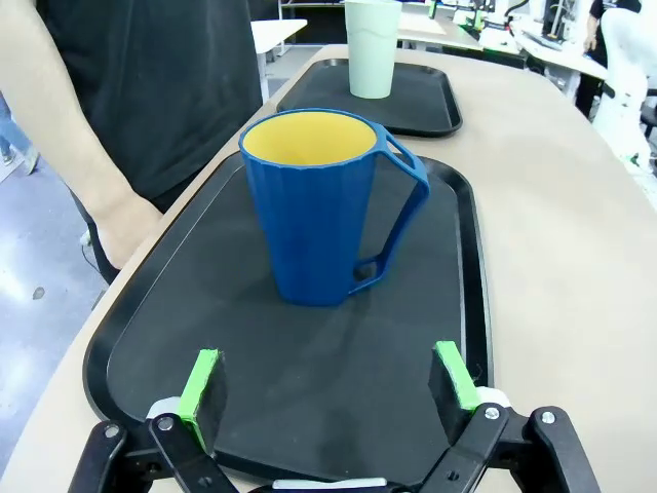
depth at the point at (340, 27): 391.8 cm
distance the point at (345, 212) to the mug located at (319, 205): 1.7 cm
the mug located at (319, 205) depth (from camera): 19.0 cm
camera-to-point at (345, 212) distance: 20.1 cm
the point at (520, 183) camera depth: 38.6 cm
the point at (336, 227) depth from viewpoint: 20.6 cm
depth reading for the point at (460, 323): 24.4 cm
the point at (293, 39) range from camera: 417.8 cm
